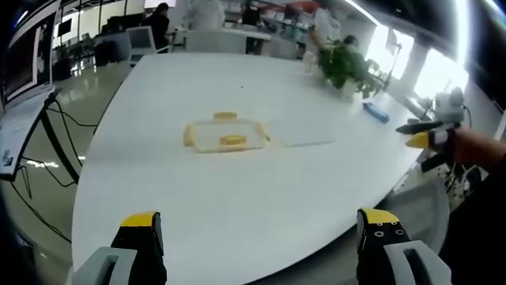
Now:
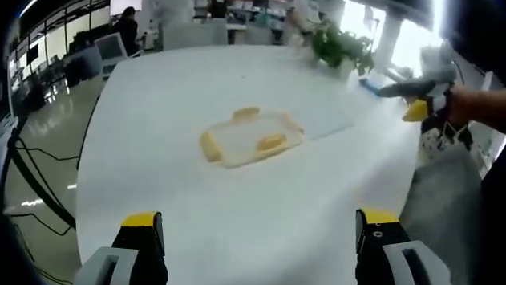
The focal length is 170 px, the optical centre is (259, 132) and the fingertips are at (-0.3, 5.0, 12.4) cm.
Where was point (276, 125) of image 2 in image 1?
[249, 130]
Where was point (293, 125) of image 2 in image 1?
[261, 132]
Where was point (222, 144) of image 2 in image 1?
[196, 135]
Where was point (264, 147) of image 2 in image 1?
[225, 143]
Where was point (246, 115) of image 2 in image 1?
[225, 117]
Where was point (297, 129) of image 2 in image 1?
[263, 136]
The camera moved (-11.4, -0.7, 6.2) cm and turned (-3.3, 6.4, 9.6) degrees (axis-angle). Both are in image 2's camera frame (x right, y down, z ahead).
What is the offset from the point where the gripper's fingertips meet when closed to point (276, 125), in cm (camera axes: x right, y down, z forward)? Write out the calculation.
Same point in image 1: (249, 130)
Lens distortion: small
Corrected for the turn = (249, 130) rotated by (3.3, -6.4, -9.6) degrees = (229, 123)
Shift in x = 229 - 276 = -47 px
Pixels from centre = 229 - 259 = -30 px
Depth = (focal length · move right - pixels from centre · move ahead) / shift = (170 · (-11.4) - (-30) · 6.2) / (-47) = (-1938 - (-186)) / (-47) = -1752 / (-47) = 37.3 cm
Right of the camera = (x - centre x) · depth / focal length = (276 - 259) · 37.3 / 170 = 3.7 cm
Down from the camera = (y - centre y) · depth / focal length = (125 - 132) · 37.3 / 170 = -1.5 cm
From the fingertips = (right, down, depth) - fingertips = (3.7, -1.5, 37.3) - (-0.3, 5.0, 12.4) = (4.0, -6.5, 24.9) cm
Between the fingers? no
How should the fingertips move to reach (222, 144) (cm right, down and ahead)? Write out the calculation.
Same point in image 1: (196, 135)
Lens distortion: too large to triangulate
Depth ≈ 29.6 cm
Right of the camera ≈ -6.6 cm
Down from the camera ≈ 2.1 cm
From the fingertips = (right, down, depth) - fingertips = (-6.6, 2.1, 29.6) - (-0.3, 5.0, 12.4) = (-6.3, -2.9, 17.2) cm
Between the fingers? no
